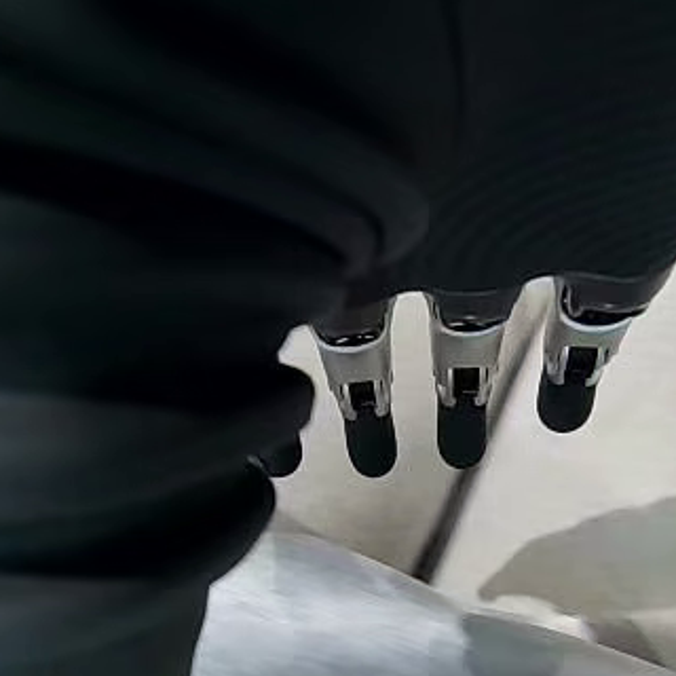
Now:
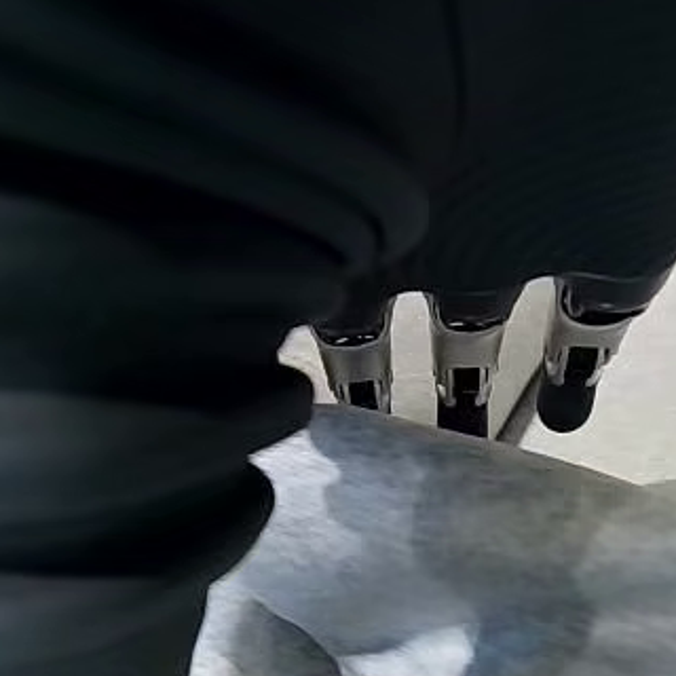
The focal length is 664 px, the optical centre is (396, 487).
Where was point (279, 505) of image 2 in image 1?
hidden
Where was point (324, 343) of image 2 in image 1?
on the gripper
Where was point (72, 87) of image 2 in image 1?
on the gripper
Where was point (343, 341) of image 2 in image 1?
on the gripper
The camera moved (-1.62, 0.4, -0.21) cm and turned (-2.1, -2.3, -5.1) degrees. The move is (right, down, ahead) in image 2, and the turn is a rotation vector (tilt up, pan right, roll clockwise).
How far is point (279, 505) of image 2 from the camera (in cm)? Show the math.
In image 1: hidden, so can't triangulate
Depth by eye ≈ 14.0 cm
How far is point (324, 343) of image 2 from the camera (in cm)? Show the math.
In image 1: it moves with the camera, so can't triangulate
Depth by eye ≈ 13.4 cm
